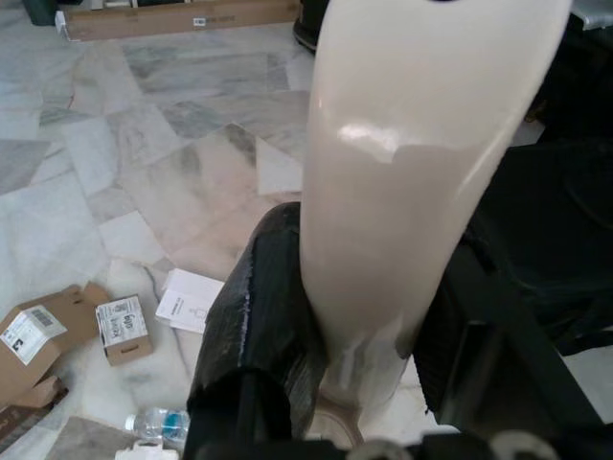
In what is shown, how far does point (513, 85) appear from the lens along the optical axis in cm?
7.2

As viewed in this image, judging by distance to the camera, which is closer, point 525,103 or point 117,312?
point 525,103

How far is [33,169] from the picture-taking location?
1.091m

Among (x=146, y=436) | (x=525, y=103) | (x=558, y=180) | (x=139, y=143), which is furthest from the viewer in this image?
(x=139, y=143)

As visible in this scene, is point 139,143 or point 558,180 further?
point 139,143

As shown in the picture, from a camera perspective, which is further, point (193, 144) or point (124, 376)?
point (193, 144)

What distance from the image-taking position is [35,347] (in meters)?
0.728

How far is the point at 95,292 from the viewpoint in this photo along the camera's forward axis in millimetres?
853

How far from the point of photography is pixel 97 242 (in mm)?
942

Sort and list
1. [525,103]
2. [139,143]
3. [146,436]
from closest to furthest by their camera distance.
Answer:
[525,103], [146,436], [139,143]

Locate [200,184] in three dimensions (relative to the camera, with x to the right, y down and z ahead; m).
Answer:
(-0.298, -0.112, 1.082)

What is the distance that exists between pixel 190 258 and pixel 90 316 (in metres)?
0.238

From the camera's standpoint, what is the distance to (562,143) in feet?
3.005

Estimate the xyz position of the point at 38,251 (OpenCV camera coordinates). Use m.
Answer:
(-0.639, 0.064, 0.920)

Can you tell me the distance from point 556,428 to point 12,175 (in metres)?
1.329

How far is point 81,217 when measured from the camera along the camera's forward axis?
989 millimetres

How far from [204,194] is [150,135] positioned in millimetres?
322

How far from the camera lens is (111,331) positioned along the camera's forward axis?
0.747m

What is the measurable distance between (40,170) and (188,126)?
432 mm

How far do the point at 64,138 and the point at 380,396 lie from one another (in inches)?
53.72

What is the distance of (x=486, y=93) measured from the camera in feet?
0.241

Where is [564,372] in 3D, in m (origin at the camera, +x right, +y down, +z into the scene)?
(0.058, 0.033, 0.087)
